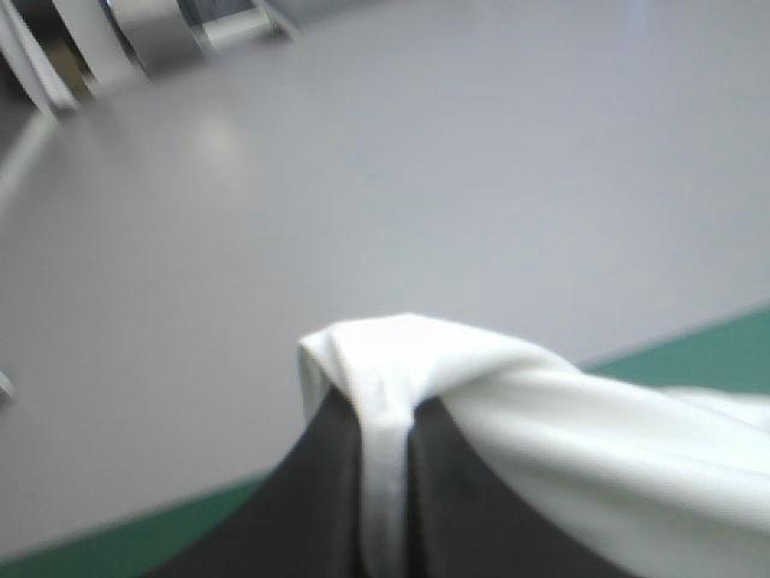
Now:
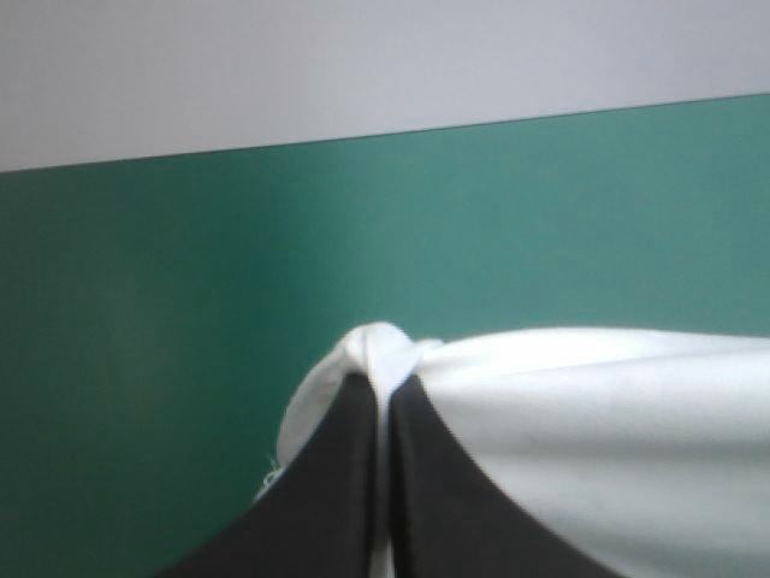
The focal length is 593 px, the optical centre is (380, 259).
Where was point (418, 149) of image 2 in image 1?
hidden
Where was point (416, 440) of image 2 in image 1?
on the gripper
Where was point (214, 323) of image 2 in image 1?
out of view
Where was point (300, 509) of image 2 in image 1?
on the gripper
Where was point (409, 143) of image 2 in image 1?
hidden
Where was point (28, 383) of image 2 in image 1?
out of view
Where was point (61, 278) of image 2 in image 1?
out of view
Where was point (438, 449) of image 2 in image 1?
on the gripper
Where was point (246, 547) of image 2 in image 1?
on the gripper
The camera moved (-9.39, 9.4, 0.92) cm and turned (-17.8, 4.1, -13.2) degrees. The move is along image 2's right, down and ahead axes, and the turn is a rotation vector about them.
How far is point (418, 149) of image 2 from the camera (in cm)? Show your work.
In image 1: hidden, so can't triangulate
Depth ≈ 61.1 cm
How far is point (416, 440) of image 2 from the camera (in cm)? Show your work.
In image 1: it moves with the camera, so can't triangulate
Depth ≈ 8.9 cm
